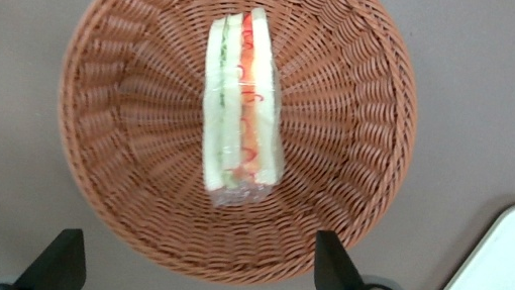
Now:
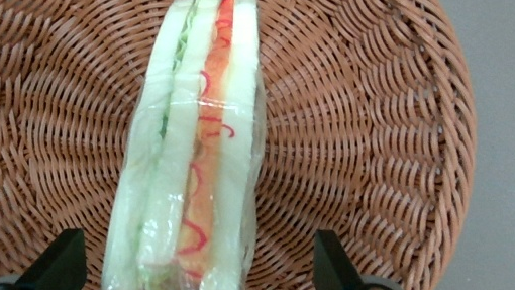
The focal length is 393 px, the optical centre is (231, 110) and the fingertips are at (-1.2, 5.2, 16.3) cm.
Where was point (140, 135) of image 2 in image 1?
[210, 106]
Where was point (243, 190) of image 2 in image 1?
[272, 129]
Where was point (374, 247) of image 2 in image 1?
[364, 164]
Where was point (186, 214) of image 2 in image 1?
[243, 143]
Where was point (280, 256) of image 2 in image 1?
[304, 180]
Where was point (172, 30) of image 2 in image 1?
[216, 42]
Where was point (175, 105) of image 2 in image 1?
[226, 87]
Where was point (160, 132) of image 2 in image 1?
[220, 103]
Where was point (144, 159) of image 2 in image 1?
[215, 118]
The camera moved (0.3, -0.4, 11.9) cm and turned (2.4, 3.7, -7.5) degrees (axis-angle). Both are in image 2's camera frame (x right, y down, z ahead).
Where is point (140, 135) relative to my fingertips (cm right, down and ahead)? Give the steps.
In image 1: (210, 106)
Lens distortion: small
Corrected for the turn = (210, 106) rotated by (-2.4, -3.7, 7.5) degrees = (184, 118)
Disparity in x = 184 - 140 = 44 px
Pixels from centre = 184 - 231 = -47 px
Depth = (focal length * move right - pixels from centre * move ahead) / disparity = (393 * 0.3 - (-47) * 11.9) / 44 = (117.9 - (-559.3)) / 44 = 677.2 / 44 = 15.4 cm
Right of the camera = (x - centre x) * depth / focal length = (140 - 231) * 15.4 / 393 = -3.6 cm
Down from the camera = (y - centre y) * depth / focal length = (135 - 110) * 15.4 / 393 = 1.0 cm
From the fingertips = (right, down, depth) - fingertips = (-3.6, 1.0, 15.4) - (-1.2, 5.2, 16.3) = (-2.4, -4.2, -0.9) cm
Between the fingers? no
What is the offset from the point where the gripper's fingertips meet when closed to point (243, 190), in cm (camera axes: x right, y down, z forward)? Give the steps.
In image 1: (272, 129)
Lens distortion: small
Corrected for the turn = (272, 129) rotated by (-2.4, -3.7, 7.5) degrees = (243, 149)
Disparity in y = 149 - 190 = -41 px
Pixels from centre = 149 - 110 = 39 px
Depth = (focal length * move down - pixels from centre * move ahead) / disparity = (393 * (-0.4) - 39 * 11.9) / (-41) = (-157.2 - 464.1) / (-41) = -621.3 / (-41) = 15.2 cm
Right of the camera = (x - centre x) * depth / focal length = (243 - 231) * 15.2 / 393 = 0.5 cm
Down from the camera = (y - centre y) * depth / focal length = (190 - 110) * 15.2 / 393 = 3.1 cm
From the fingertips = (right, down, depth) - fingertips = (0.5, 3.1, 15.2) - (-1.2, 5.2, 16.3) = (1.7, -2.1, -1.1) cm
Between the fingers? no
